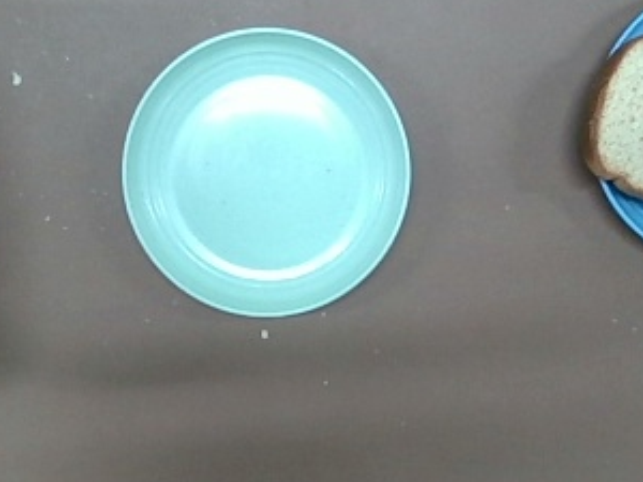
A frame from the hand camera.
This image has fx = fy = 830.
Query: Estimate the distance from the camera to the spot at [71, 11].
[1] 57.1 centimetres
[2] 32.3 centimetres
Result: 1
Query: Estimate the distance from the camera to the spot at [313, 416].
[1] 31.9 centimetres
[2] 61.7 centimetres
Result: 2
Query: Estimate the distance from the camera to the spot at [253, 384].
[1] 29.3 centimetres
[2] 61.1 centimetres
Result: 2
Query: Estimate the distance from the camera to the spot at [626, 388].
[1] 128.6 centimetres
[2] 62.7 centimetres
Result: 2
Query: Estimate the distance from the camera to the spot at [365, 208].
[1] 94.9 centimetres
[2] 58.6 centimetres
Result: 2
Query: Estimate the distance from the camera to the spot at [551, 440].
[1] 39.7 centimetres
[2] 62.9 centimetres
[3] 157.5 centimetres
[4] 99.5 centimetres
Result: 2
Query: What distance is the spot at [95, 101] from the camera at?
[1] 37.4 centimetres
[2] 58.0 centimetres
Result: 2
